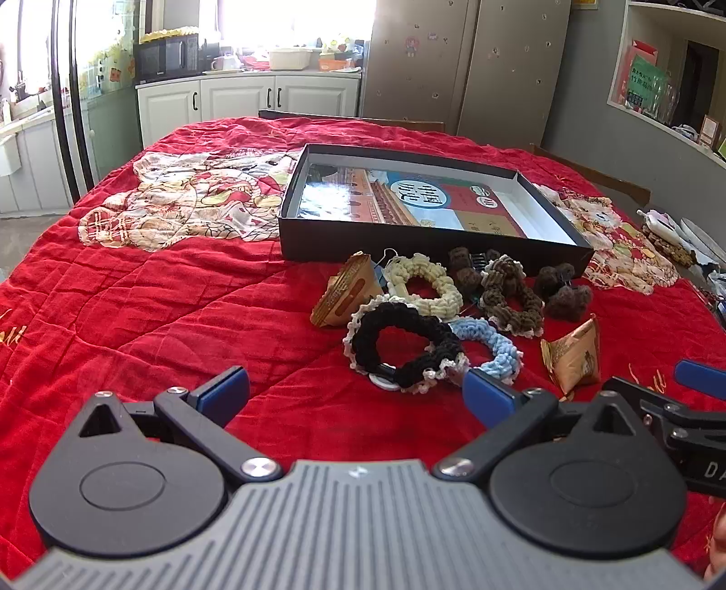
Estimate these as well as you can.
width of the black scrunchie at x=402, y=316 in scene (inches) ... 2
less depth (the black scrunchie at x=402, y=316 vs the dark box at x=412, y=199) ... black scrunchie
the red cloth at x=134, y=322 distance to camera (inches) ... 9
